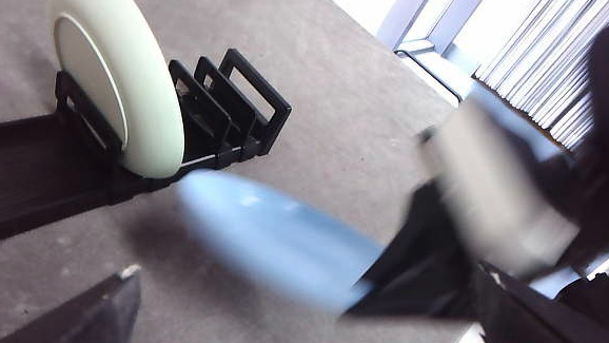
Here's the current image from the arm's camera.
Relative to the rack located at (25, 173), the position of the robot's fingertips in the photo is lower.
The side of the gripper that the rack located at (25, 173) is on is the left.
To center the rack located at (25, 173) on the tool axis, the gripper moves 25.9 centimetres to the left and 9.3 centimetres down.
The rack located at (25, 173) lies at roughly 44.1 centimetres from the camera.
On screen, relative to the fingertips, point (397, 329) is lower.
